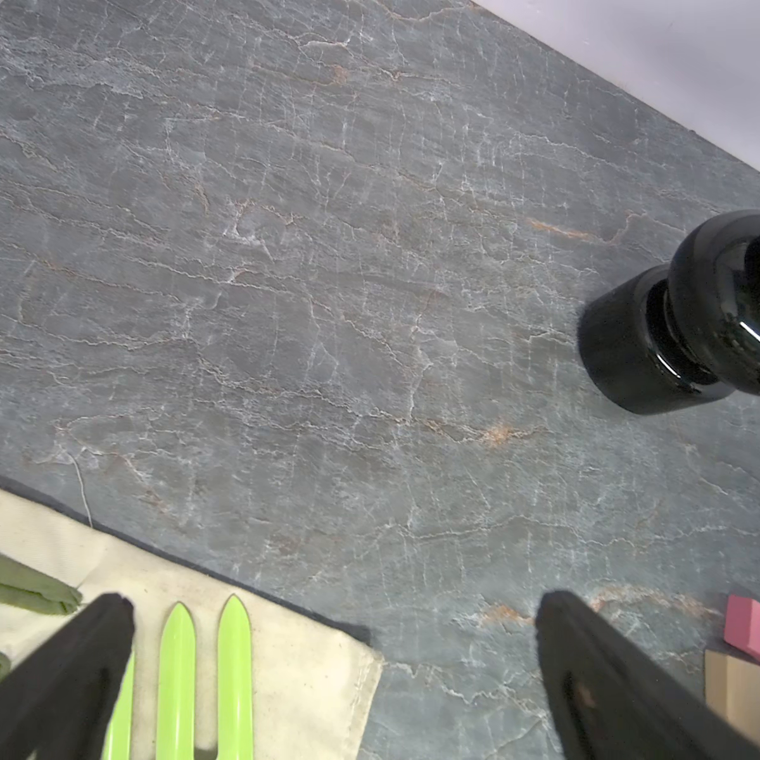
relative position of the tan wooden block at x=736, y=682 wrt fingertips in gripper coords
Use a full sentence.
Measured from the fingertips in the gripper frame, the tan wooden block at x=736, y=682 lies 0.242 metres to the right, 0.178 metres down and 0.085 metres forward.
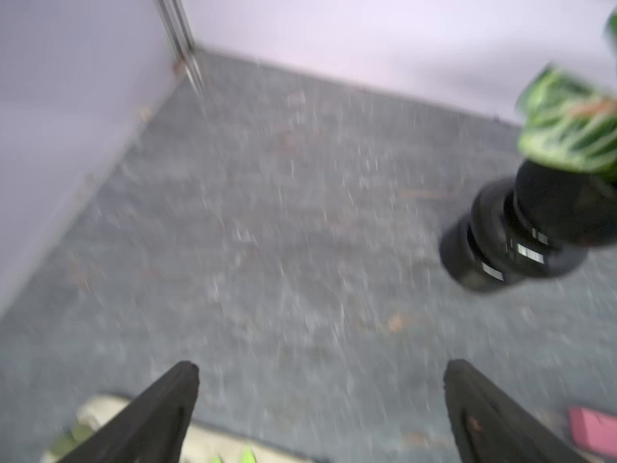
relative position of the pink block at x=604, y=435 wrt fingertips in gripper coords
Use a full sentence.
Measured from the fingertips in the gripper frame, the pink block at x=604, y=435 lies 0.270 metres to the right, 0.184 metres down and 0.072 metres forward.
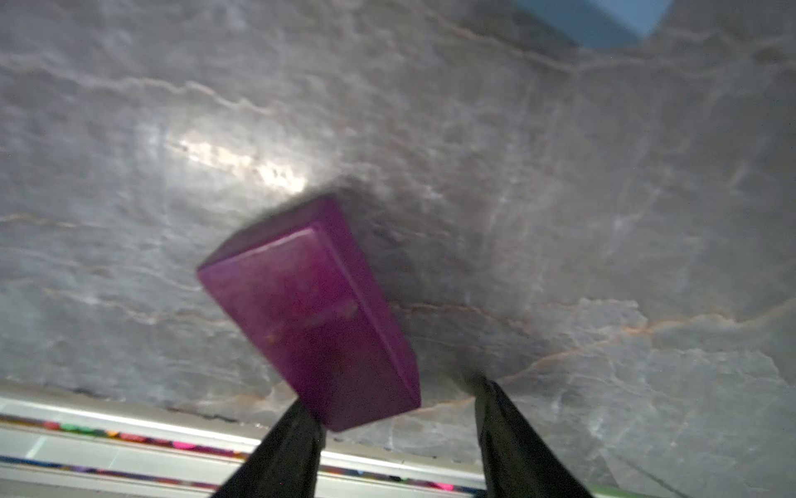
relative position of the light blue block at x=601, y=23 wrt fingertips in gripper coords
Use a full sentence.
Measured from the fingertips in the gripper frame, the light blue block at x=601, y=23 lies 0.031 metres to the right, 0.097 metres up and 0.010 metres back.
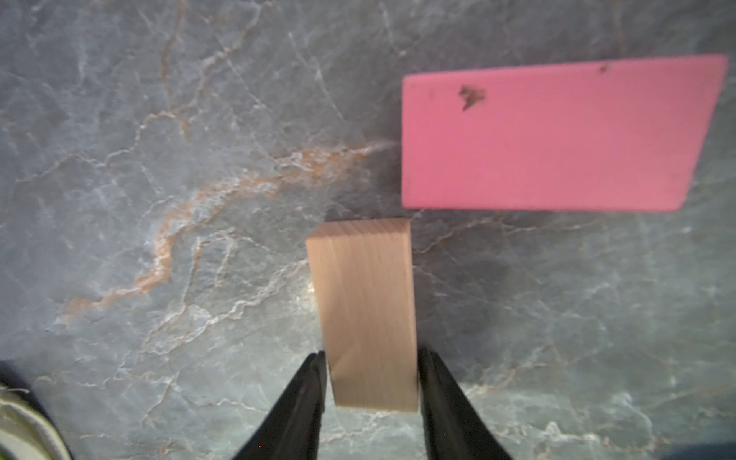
relative position of the tan wooden block at x=364, y=366 wrt fingertips in gripper coords
Use a full sentence.
Measured from the fingertips in the gripper frame, the tan wooden block at x=364, y=366 lies 0.002 metres to the left, 0.013 metres up and 0.008 metres back.
